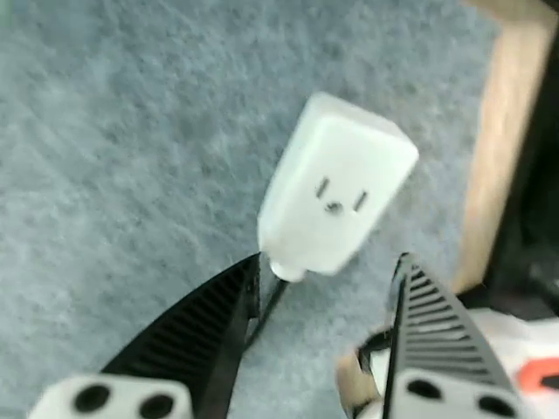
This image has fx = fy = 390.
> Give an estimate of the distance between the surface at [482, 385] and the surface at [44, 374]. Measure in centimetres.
17.2 cm
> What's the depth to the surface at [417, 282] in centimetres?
10.8 cm
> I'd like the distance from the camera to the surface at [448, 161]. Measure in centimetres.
12.7 cm
